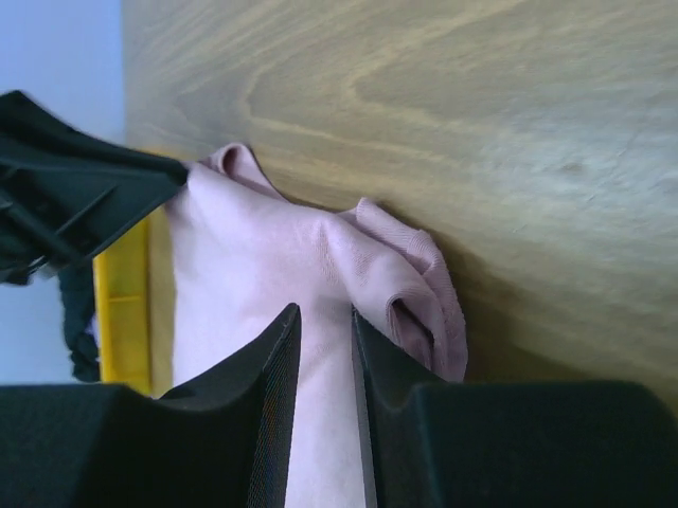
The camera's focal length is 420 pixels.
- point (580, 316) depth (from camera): 9.3 centimetres
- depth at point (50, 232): 23.7 centimetres
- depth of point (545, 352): 10.1 centimetres
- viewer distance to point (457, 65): 11.7 centimetres
